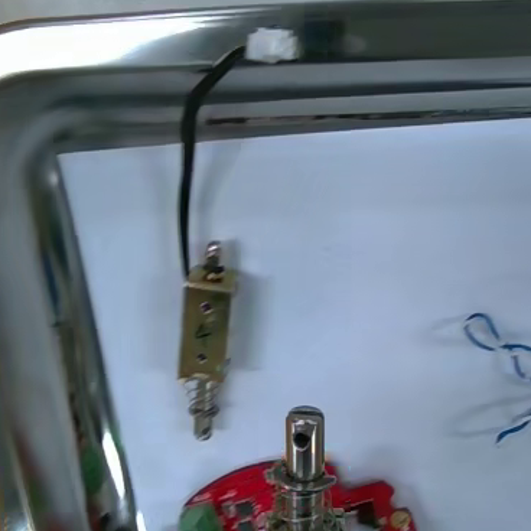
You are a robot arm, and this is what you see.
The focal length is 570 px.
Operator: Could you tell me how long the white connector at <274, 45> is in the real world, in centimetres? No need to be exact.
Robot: 1 cm
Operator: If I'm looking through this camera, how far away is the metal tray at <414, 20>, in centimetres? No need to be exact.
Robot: 12 cm
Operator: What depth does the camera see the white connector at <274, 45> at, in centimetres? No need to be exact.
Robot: 12 cm
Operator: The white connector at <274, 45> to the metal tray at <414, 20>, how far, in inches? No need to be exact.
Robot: 1 in
